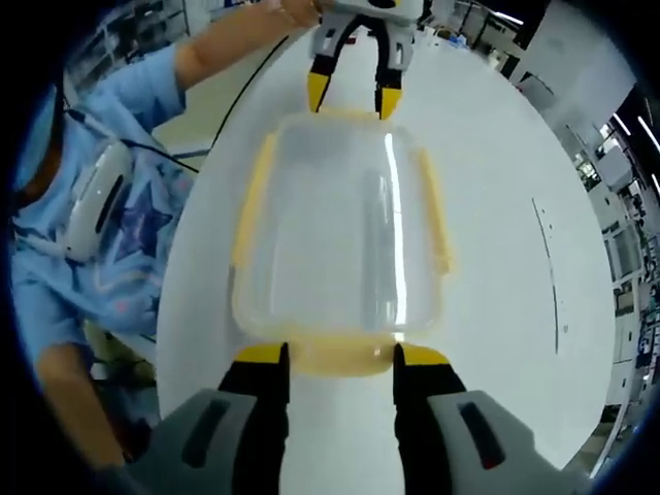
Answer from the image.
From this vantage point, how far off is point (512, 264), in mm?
Close to 238 mm.
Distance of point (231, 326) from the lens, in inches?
Roughly 7.1 in from the viewpoint.
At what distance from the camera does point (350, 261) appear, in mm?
About 217 mm from the camera.
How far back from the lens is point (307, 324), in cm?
Point (307, 324) sits about 18.8 cm away.
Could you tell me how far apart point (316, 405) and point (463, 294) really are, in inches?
Best guess: 7.6 in.
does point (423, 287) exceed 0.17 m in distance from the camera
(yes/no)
Yes.
